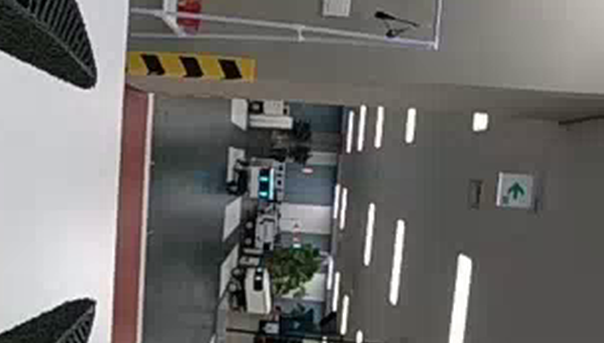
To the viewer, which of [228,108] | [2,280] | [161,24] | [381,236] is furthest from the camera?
[381,236]

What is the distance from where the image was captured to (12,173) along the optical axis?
31.9cm

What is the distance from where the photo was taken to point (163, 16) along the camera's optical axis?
1.69 meters

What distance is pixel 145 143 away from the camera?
2.91m

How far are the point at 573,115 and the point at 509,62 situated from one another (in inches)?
31.97

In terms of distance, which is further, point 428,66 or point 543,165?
point 543,165

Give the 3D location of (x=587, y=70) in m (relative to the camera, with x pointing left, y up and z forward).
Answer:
(-1.270, 0.450, 2.046)

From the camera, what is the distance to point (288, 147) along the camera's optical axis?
11.21 metres

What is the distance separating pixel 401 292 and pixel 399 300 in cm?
13.4

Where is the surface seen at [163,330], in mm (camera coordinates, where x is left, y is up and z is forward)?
(1246, -1422, 3687)

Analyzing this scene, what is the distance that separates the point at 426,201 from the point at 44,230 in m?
5.44

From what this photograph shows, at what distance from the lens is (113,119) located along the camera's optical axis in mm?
501

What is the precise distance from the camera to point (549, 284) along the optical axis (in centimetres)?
280.6

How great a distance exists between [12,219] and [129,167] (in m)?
2.58

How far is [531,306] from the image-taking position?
297.1 cm

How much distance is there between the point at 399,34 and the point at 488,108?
2.762 ft

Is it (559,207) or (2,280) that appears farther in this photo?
(559,207)

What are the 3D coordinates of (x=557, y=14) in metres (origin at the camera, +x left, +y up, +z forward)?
(-1.136, 0.698, 2.045)

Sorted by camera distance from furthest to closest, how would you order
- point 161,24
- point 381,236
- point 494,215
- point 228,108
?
point 381,236 → point 228,108 → point 494,215 → point 161,24

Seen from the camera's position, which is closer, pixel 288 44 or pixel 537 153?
pixel 288 44

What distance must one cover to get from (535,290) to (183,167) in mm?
3024

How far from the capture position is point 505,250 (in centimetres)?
338.4

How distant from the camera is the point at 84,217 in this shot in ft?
1.45
